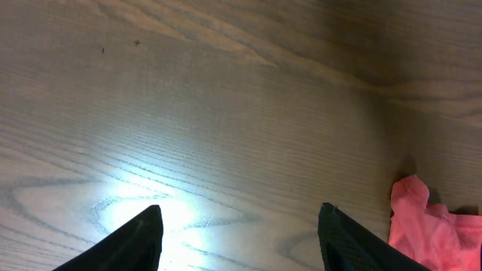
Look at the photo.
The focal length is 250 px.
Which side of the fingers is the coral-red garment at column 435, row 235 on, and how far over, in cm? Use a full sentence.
The side-to-side move that centers the gripper on the coral-red garment at column 435, row 235 is 22.9 centimetres to the right.
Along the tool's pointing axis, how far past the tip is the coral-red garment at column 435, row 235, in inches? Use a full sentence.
Depth-wise, along the approach, the coral-red garment at column 435, row 235 lies in front of the fingers by 5.4 inches.
